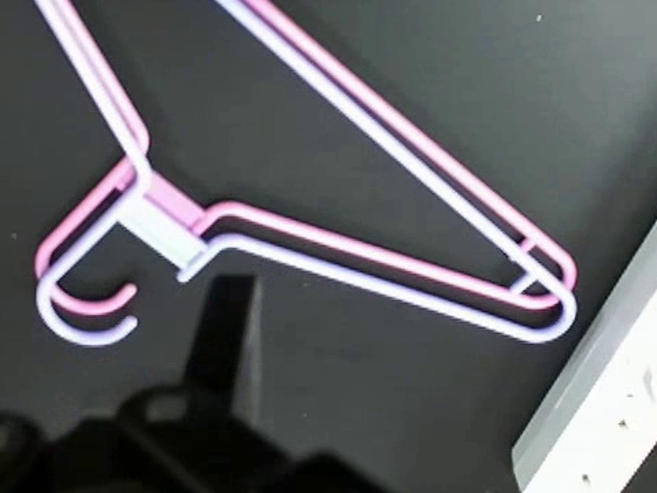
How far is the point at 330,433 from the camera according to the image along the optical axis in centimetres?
58.4

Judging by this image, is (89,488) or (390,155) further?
(390,155)

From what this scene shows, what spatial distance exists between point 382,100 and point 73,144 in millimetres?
152

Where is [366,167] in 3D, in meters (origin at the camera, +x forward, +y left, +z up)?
(0.495, -0.019, 0.039)

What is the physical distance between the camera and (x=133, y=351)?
1.818ft

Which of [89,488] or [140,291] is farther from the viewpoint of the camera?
[140,291]

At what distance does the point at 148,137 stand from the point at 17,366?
0.16 meters

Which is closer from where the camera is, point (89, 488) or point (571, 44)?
point (89, 488)

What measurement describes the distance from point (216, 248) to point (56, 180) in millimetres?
86

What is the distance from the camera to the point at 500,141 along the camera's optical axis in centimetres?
48.7

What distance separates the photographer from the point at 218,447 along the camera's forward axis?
0.361 feet

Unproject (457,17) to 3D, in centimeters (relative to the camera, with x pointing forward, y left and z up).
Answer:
(45.5, -5.9, 10.5)

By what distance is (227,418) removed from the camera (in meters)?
0.12

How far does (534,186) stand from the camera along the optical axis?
50.0 cm

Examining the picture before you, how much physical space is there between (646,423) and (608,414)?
21 mm

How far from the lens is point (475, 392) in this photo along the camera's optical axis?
0.57 m

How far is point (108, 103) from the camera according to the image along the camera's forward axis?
46.9 cm

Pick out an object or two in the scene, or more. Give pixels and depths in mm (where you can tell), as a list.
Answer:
- hooks (85, 338): 539 mm
- purple hanger (160, 229)
